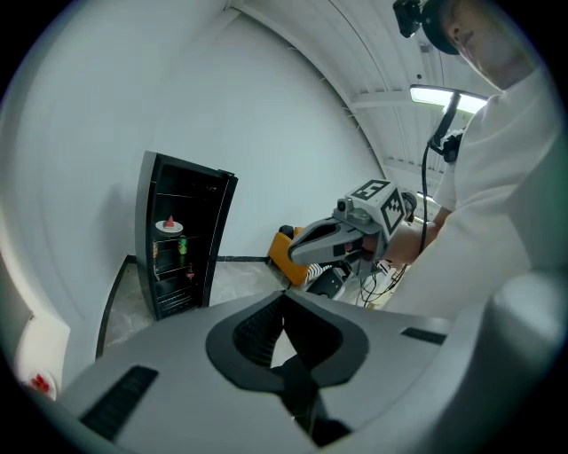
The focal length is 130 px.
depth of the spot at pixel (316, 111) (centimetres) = 138.7
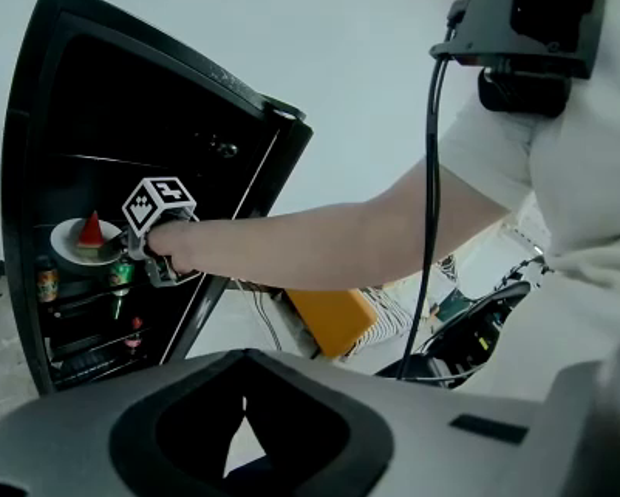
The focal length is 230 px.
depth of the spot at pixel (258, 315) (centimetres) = 155.0
